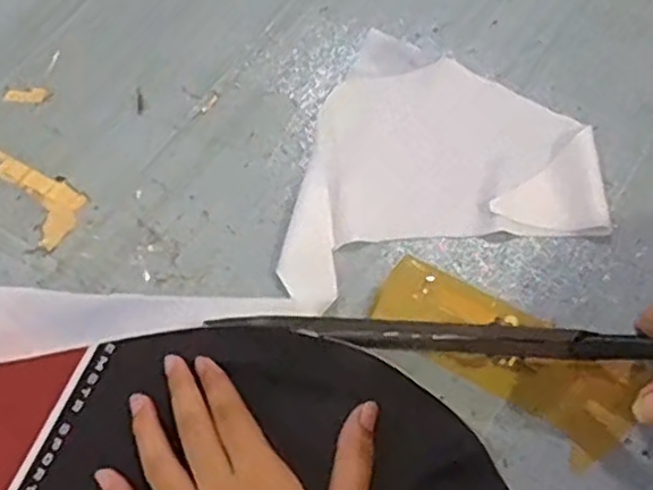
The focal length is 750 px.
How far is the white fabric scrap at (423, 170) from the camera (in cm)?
43.8
